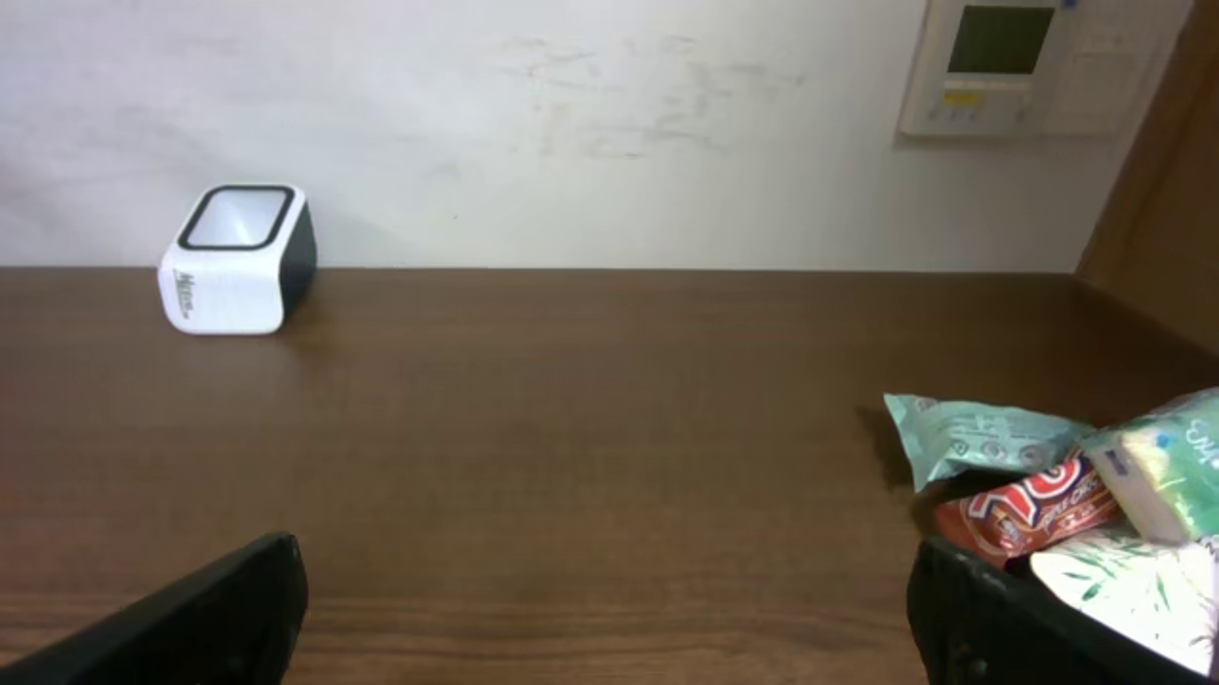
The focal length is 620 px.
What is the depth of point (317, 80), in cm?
53.3
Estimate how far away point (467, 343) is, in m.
0.493
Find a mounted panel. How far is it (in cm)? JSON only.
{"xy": [1004, 67], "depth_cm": 54.9}
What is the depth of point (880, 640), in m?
0.275
